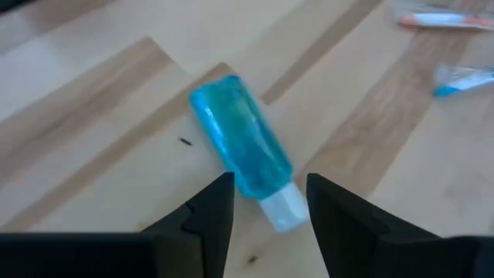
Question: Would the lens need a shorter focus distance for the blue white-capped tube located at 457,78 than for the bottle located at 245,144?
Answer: No

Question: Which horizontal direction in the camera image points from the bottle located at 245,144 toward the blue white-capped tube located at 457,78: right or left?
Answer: Right

